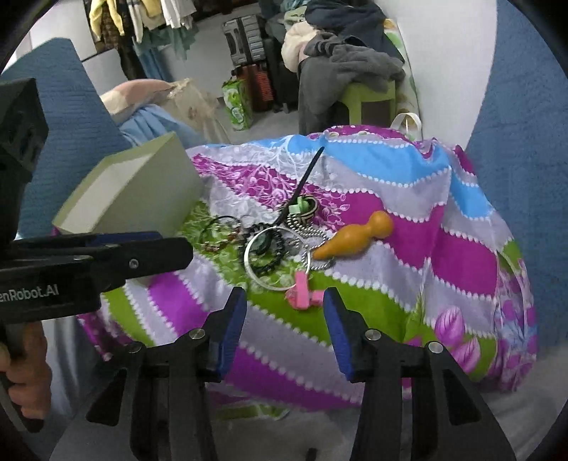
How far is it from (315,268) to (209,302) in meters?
0.110

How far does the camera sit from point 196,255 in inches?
9.56

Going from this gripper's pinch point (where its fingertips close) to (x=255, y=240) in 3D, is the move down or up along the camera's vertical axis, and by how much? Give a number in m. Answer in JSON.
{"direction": "up", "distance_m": 0.032}

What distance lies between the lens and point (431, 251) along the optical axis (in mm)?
159

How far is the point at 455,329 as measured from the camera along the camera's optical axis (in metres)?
0.136

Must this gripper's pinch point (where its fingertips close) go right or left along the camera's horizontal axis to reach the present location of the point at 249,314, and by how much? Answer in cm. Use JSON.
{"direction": "left", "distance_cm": 3.1}

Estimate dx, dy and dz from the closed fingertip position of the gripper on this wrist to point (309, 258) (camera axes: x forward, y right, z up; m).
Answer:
(0.089, 0.026, 0.014)

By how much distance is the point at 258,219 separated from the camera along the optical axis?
10.33 inches

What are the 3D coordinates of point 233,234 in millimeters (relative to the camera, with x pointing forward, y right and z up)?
(247, -55, 3)

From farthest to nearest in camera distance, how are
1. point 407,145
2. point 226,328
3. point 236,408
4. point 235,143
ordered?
1. point 235,143
2. point 236,408
3. point 407,145
4. point 226,328

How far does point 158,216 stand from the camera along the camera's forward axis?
0.236m

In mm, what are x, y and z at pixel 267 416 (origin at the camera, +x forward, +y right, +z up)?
(418, -35, -464)

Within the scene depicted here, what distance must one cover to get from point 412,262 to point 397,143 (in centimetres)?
18.7

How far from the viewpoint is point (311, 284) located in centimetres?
20.5

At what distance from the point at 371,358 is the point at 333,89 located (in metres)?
0.665

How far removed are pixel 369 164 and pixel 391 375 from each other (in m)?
0.285

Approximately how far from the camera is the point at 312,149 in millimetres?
313

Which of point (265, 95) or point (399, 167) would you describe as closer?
point (399, 167)

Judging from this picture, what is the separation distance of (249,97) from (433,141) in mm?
1496

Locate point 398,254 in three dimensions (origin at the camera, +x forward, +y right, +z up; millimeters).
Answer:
(197, 117, -18)

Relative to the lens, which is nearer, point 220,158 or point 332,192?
point 332,192

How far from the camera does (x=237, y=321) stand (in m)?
0.092

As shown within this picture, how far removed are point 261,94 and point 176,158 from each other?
59.10 inches

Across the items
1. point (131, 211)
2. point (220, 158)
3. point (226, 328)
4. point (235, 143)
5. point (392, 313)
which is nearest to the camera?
point (226, 328)

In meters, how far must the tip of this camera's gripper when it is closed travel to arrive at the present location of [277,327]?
0.070

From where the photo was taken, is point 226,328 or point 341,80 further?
point 341,80

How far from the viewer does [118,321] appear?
212 mm
